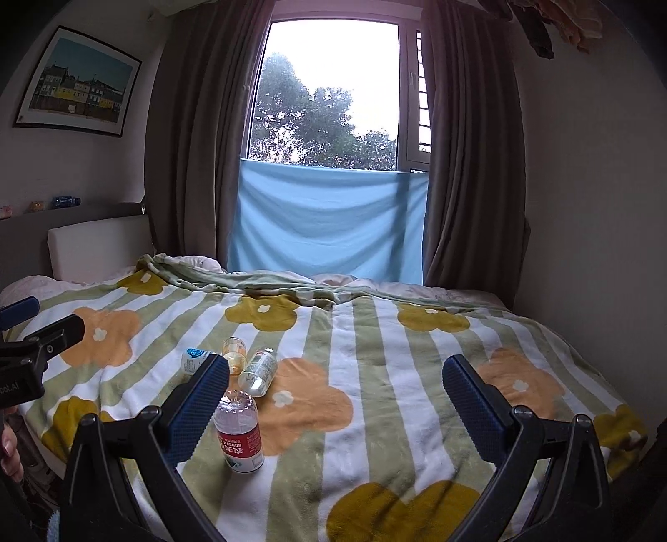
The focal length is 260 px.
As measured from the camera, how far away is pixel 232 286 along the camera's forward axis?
95.0 cm

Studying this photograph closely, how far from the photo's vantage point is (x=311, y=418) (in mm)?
422

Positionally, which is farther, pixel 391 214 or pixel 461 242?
pixel 391 214

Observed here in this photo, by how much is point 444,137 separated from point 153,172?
1.56 metres

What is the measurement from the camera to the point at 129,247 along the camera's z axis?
38.28 inches

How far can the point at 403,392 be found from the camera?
0.50m

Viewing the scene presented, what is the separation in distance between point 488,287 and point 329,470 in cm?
127.8

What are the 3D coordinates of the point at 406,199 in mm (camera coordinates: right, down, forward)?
(392, -468, 1304)

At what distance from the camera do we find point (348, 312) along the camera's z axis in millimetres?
840

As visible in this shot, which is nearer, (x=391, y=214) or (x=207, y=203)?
(x=207, y=203)

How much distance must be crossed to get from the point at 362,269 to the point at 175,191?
113.4 cm

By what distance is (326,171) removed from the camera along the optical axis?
127.4 centimetres

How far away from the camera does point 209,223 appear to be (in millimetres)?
1149

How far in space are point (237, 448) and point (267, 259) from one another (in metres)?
1.21

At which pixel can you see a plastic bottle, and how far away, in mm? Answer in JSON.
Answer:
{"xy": [240, 433], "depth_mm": 276}

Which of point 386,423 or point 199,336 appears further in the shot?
point 199,336

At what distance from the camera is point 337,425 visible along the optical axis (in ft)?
1.34

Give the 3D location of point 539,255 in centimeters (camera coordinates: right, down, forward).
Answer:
(101.7, -14.6, 96.3)
